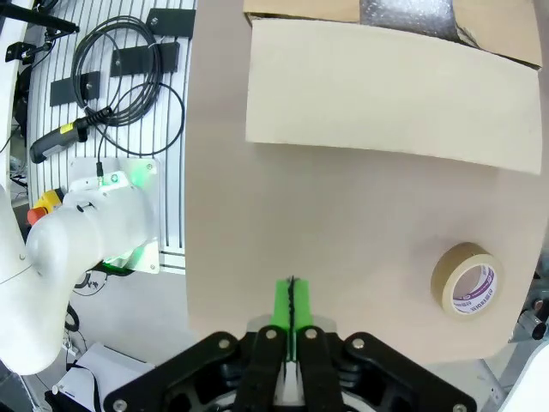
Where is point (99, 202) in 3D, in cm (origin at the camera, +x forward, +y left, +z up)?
(46.0, 29.9, 2.1)

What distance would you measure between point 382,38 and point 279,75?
0.363 ft

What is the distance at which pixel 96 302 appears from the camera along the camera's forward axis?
1608 millimetres

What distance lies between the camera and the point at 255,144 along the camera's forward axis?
1.310ft

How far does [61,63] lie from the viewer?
20.77 inches

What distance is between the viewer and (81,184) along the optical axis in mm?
565

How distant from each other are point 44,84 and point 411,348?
0.965m

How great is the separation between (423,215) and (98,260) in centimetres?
50.5

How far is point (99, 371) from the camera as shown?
147.3cm

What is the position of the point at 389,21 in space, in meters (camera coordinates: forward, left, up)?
(0.272, -0.124, 0.211)

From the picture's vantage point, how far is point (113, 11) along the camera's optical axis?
496 mm

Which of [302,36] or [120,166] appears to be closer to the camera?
[302,36]

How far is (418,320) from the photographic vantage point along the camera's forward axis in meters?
0.437

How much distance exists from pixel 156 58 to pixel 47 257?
1.303ft

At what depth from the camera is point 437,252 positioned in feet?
1.341

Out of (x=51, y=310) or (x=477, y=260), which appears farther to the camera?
(x=477, y=260)

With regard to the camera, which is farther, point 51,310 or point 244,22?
point 244,22

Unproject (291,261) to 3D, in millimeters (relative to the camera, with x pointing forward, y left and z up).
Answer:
(433, -21, -66)

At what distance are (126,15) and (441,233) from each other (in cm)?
70.5

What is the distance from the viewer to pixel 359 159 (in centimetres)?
39.0

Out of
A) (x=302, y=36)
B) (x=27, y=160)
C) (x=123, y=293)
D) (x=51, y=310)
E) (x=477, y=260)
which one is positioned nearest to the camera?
(x=302, y=36)

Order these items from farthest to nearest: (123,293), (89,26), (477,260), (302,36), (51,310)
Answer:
(123,293) → (89,26) → (477,260) → (51,310) → (302,36)

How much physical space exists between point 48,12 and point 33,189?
18.39 inches
